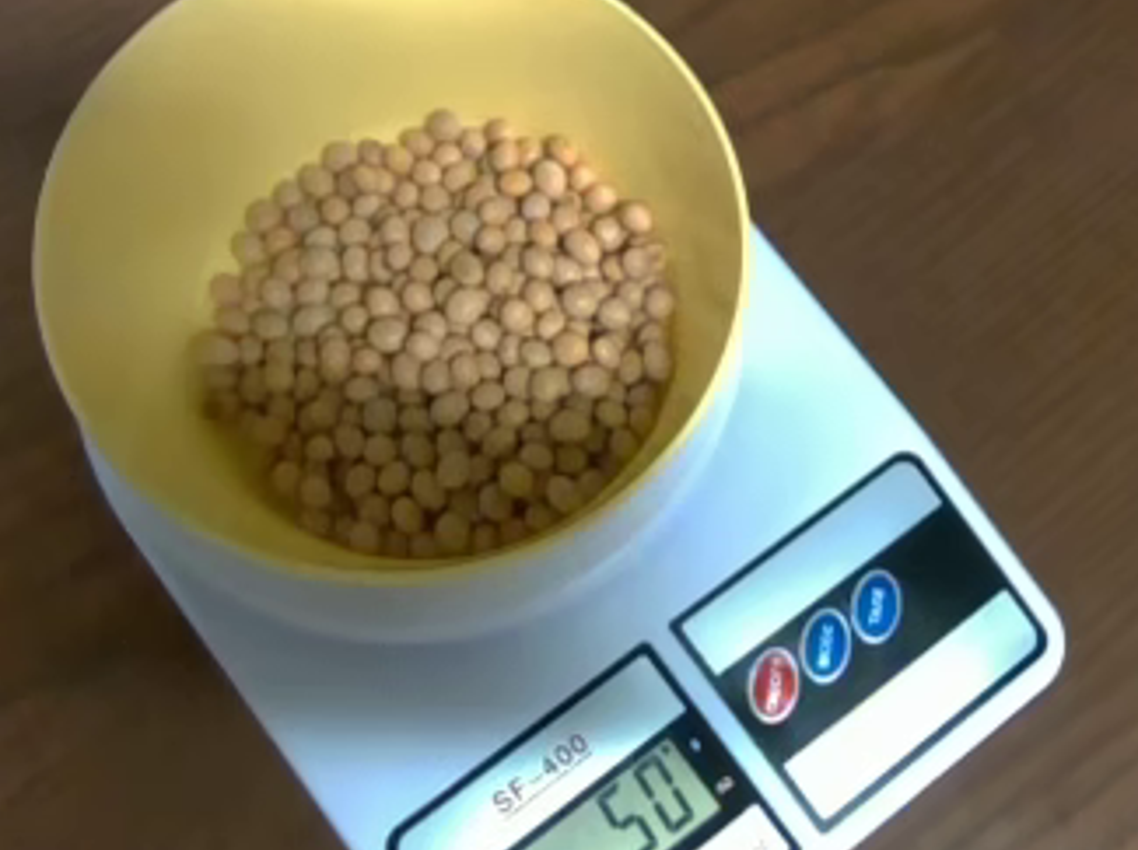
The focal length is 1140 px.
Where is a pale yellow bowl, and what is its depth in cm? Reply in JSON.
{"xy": [355, 33], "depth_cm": 21.3}
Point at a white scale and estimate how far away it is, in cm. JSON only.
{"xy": [597, 774], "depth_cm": 23.5}
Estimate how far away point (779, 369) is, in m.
0.26
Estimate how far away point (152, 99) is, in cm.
19.6
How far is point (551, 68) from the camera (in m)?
0.22
